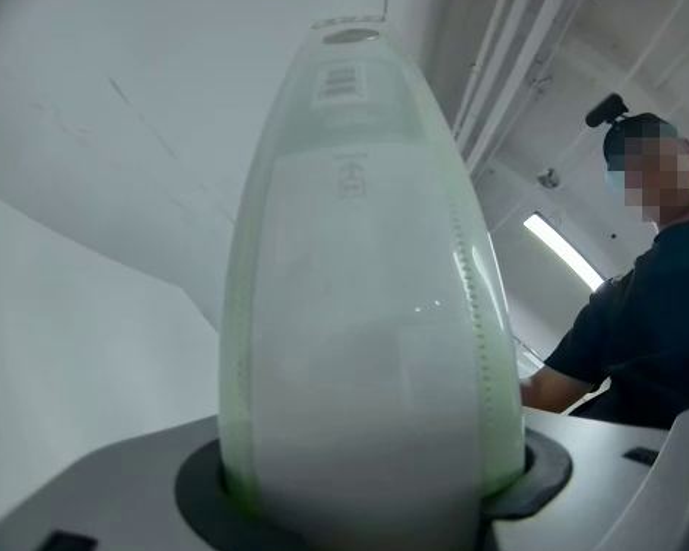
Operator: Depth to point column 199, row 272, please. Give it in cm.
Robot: It's about 97.4 centimetres away.
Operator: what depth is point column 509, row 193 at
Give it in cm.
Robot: Roughly 210.3 centimetres from the viewpoint.
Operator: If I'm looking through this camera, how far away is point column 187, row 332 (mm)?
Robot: It's roughly 533 millimetres from the lens.
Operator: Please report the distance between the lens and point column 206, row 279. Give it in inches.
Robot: Maybe 40.8 inches.
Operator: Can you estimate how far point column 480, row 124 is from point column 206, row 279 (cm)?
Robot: They're about 201.1 centimetres apart.
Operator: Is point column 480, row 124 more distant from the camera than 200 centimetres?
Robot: No.
